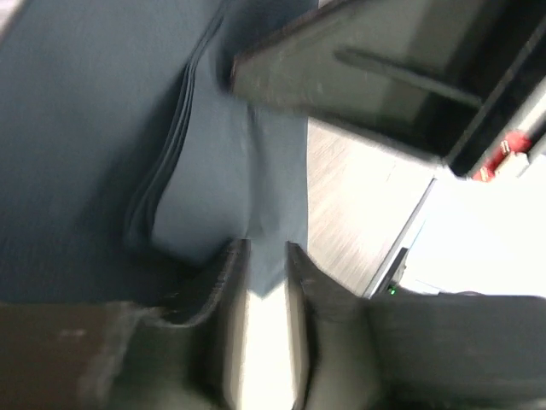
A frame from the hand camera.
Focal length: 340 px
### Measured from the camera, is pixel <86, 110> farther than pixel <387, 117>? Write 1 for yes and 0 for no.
0

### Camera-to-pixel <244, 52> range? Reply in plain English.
About 11.0 centimetres.

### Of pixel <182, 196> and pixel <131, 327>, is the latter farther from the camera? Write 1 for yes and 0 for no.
0

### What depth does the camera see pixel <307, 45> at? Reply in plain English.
Looks like 10.2 centimetres.

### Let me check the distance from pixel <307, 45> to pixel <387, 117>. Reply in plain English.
Looks like 3.8 centimetres.

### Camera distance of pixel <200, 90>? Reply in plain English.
Roughly 11.1 centimetres.

